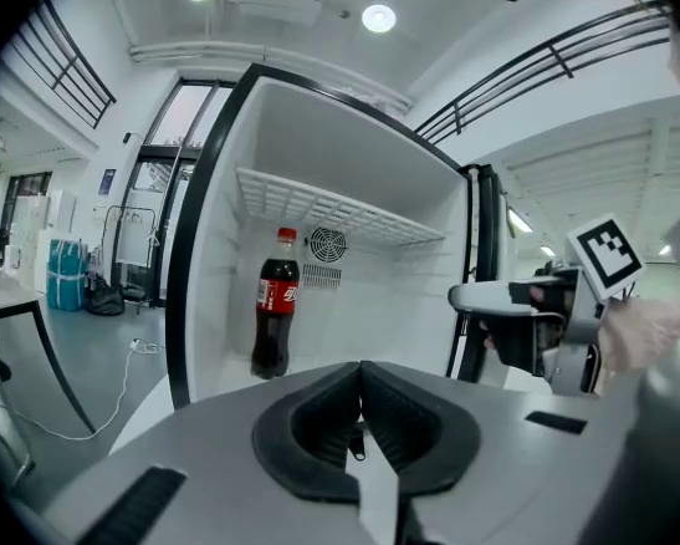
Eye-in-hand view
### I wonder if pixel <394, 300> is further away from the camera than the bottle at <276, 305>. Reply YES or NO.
YES

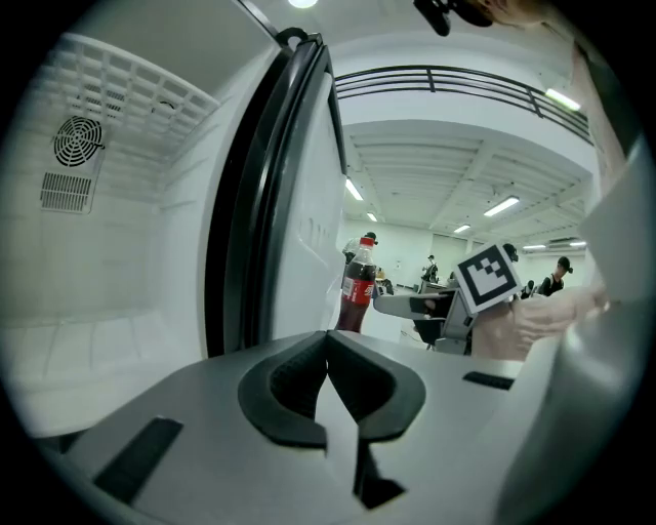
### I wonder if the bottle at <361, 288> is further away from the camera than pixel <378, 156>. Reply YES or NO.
NO

